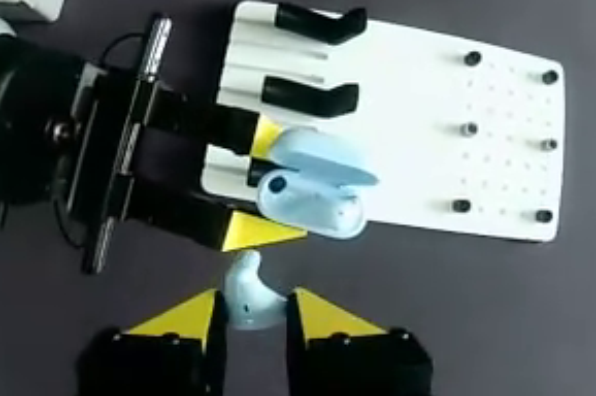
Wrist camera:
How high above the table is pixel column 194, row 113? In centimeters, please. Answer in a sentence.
It's 13.5 cm up.

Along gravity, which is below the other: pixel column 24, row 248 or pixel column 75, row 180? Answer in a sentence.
Pixel column 24, row 248 is lower.

